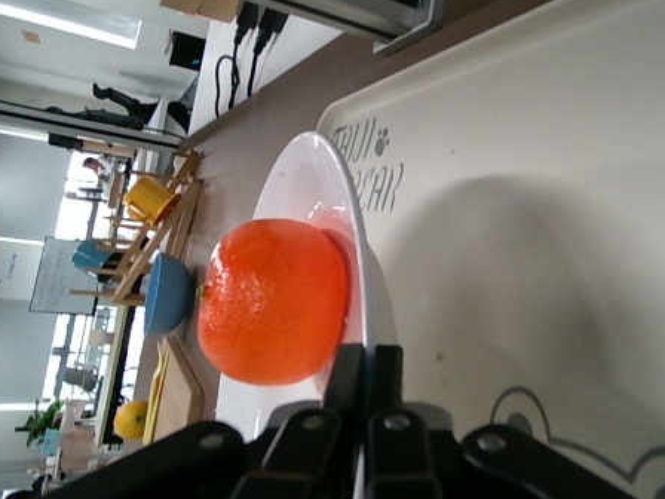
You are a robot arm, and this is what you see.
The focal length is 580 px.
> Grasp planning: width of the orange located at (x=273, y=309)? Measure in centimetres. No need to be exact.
6
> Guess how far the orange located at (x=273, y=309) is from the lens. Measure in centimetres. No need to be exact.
22
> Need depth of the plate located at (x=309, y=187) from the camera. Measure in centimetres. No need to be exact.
27
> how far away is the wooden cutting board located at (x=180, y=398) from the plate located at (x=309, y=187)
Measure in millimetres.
635
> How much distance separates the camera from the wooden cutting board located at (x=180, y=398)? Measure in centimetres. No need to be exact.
76
